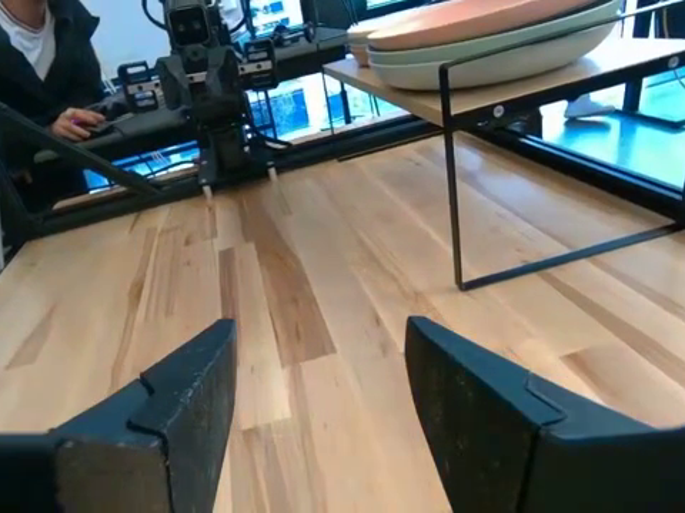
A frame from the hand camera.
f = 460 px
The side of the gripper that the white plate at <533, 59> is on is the right.
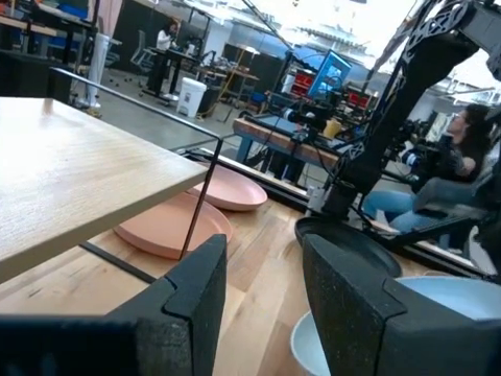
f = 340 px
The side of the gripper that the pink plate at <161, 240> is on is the left.
